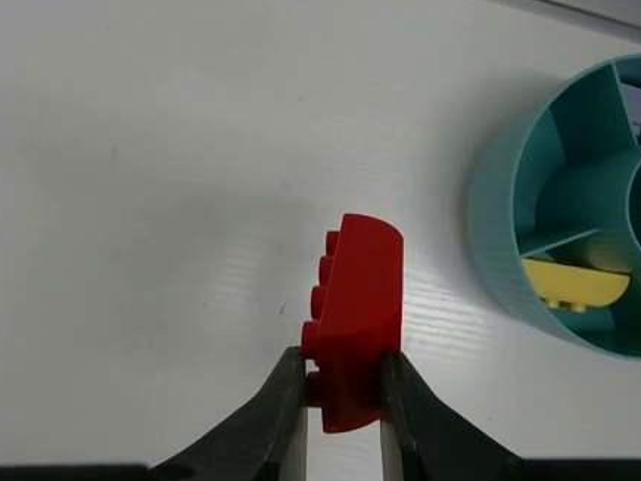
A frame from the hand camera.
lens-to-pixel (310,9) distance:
0.356 m
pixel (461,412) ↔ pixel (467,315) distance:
0.062 m
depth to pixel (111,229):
0.345 m
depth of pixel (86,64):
0.346 m
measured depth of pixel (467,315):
0.360 m
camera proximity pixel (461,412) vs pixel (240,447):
pixel (240,447)
